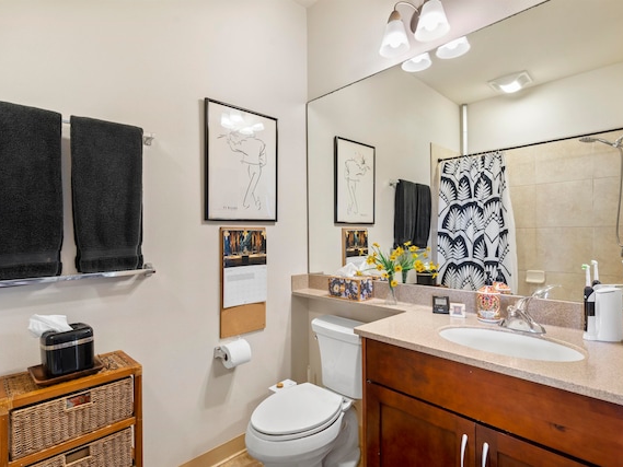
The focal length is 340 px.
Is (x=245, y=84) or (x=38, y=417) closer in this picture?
(x=38, y=417)

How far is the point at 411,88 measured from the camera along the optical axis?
76.8 inches

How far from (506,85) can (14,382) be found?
2369 mm

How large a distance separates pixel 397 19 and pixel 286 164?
1016 millimetres

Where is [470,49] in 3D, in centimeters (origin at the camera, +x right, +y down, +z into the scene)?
(78, -91, 169)

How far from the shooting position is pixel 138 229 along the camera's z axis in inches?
58.7

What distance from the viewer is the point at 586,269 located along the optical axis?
137 cm

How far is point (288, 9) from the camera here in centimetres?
227

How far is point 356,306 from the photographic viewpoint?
2060 mm

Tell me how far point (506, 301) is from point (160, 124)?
1846mm

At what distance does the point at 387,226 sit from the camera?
211 centimetres

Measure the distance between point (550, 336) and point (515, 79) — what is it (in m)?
1.14

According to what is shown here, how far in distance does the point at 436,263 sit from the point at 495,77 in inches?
37.8

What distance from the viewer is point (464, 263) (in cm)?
175

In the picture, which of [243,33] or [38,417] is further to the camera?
[243,33]

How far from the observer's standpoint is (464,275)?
1.75 m

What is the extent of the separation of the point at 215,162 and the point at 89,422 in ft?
4.20

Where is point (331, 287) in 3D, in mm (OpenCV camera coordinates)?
(121, 337, 2118)

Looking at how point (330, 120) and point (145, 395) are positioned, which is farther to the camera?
point (330, 120)

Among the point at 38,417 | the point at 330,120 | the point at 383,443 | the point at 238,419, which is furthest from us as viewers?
the point at 330,120

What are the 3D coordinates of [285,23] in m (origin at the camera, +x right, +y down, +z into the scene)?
(-0.18, -1.41, 2.25)

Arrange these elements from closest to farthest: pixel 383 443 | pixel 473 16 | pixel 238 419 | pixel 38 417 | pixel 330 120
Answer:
1. pixel 38 417
2. pixel 383 443
3. pixel 473 16
4. pixel 238 419
5. pixel 330 120

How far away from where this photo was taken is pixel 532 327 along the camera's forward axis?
1.36m
